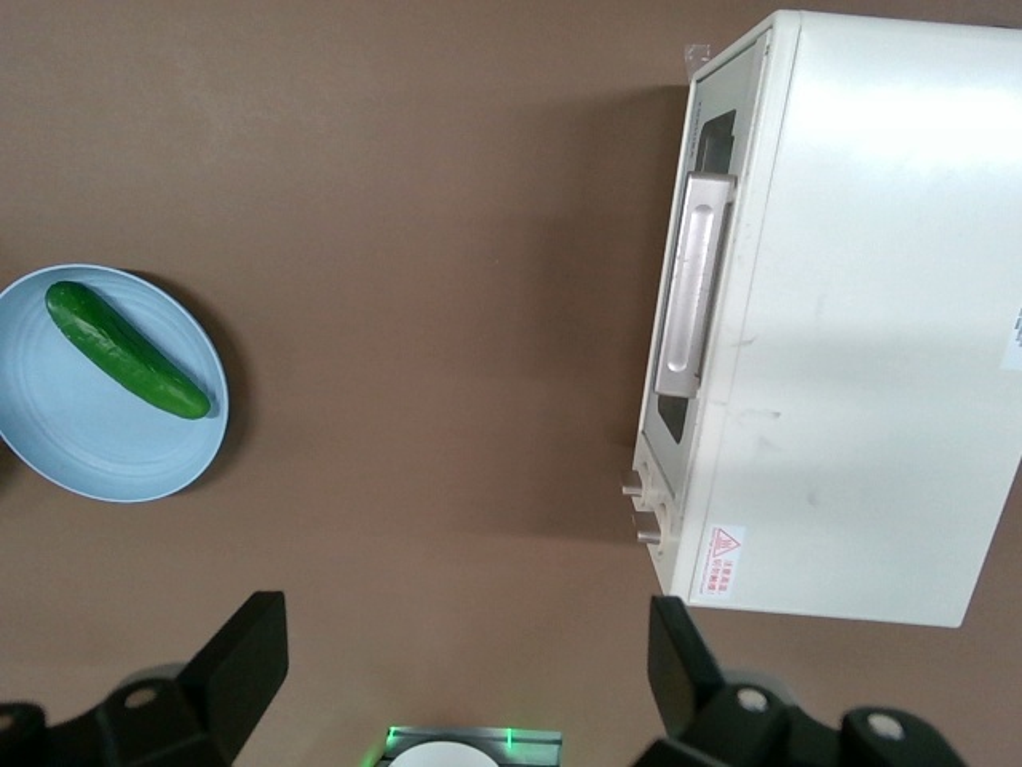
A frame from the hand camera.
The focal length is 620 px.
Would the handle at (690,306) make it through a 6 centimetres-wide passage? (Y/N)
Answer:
Y
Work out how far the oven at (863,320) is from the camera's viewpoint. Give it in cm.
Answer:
About 34.9 centimetres
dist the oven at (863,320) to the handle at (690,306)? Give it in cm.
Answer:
About 9.7 centimetres
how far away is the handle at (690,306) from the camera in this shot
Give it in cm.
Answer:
About 36.6 centimetres
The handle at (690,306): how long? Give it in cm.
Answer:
About 13.4 centimetres
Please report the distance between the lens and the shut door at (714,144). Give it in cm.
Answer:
About 40.6 centimetres
